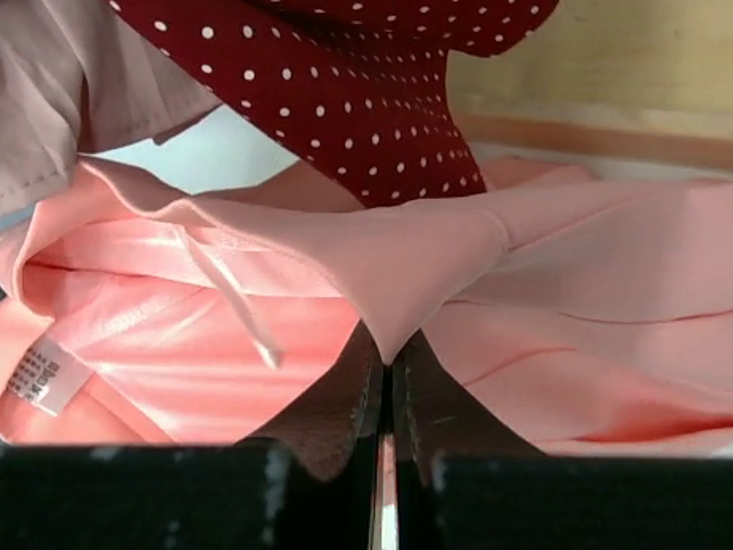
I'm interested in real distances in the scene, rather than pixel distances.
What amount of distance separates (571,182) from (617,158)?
0.045 meters

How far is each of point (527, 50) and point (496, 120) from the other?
6.3 cm

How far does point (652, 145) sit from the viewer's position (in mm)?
413

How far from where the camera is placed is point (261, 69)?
0.720ft

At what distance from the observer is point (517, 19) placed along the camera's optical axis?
261mm

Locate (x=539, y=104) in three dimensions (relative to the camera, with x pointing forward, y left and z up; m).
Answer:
(0.472, -0.132, 0.130)

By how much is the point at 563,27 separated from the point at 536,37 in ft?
0.070

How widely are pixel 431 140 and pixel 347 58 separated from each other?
5.6 centimetres

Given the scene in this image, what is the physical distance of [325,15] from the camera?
23.0cm

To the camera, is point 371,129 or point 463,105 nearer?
point 371,129

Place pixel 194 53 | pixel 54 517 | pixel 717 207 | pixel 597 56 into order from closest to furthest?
pixel 54 517 → pixel 194 53 → pixel 717 207 → pixel 597 56

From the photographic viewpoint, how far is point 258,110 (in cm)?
22.3

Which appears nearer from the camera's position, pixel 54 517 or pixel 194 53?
pixel 54 517

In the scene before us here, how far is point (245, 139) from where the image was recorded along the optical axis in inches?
24.54

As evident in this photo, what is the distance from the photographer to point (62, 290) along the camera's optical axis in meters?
0.295

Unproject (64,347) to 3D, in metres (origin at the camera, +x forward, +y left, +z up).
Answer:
(0.303, 0.146, -0.035)

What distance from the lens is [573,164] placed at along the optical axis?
0.447 m
